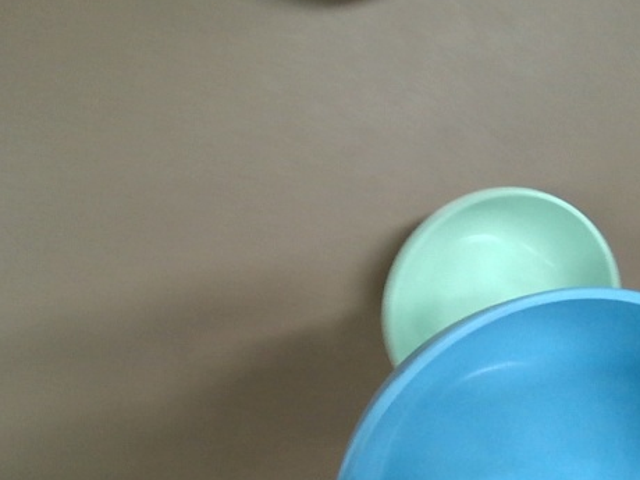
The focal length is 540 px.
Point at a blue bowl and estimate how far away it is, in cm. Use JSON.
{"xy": [582, 440], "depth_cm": 17.7}
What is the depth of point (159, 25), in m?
0.290
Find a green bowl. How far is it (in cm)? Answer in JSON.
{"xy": [498, 245], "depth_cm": 32.7}
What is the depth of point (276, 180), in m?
0.317
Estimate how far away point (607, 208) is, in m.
0.352
